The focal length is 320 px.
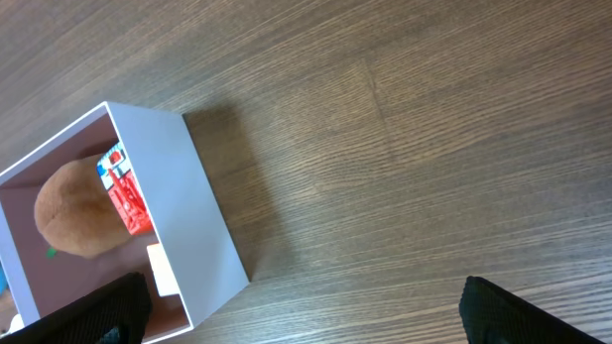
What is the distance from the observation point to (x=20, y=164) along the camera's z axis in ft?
0.98

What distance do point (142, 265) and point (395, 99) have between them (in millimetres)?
326

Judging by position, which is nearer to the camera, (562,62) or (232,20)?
(562,62)

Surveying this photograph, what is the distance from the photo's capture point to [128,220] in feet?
0.92

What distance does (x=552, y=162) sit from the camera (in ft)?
0.80

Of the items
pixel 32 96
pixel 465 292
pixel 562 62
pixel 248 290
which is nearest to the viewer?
pixel 465 292

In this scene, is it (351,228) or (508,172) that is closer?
(508,172)

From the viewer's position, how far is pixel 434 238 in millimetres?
271

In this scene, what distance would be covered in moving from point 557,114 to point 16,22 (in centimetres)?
60.8

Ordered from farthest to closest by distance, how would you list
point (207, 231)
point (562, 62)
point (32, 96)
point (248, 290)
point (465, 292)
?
1. point (32, 96)
2. point (248, 290)
3. point (207, 231)
4. point (562, 62)
5. point (465, 292)

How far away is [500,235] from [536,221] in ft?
0.09

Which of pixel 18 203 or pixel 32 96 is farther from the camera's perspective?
pixel 32 96

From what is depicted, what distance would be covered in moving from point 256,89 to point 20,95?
343 mm

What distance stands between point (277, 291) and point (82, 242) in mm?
186

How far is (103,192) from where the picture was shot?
296 millimetres

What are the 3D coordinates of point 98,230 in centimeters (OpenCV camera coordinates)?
(-19.2, 5.4, 29.5)

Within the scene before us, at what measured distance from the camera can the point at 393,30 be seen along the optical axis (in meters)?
0.27

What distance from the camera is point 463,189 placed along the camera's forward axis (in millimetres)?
262

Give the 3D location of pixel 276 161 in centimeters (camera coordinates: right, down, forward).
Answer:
(-2.9, -1.1, 31.0)

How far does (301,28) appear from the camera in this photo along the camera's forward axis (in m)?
0.30

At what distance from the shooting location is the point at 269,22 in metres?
0.30

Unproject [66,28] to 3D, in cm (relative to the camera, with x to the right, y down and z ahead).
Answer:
(-29.0, -17.5, 38.5)

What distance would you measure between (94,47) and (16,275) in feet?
0.85
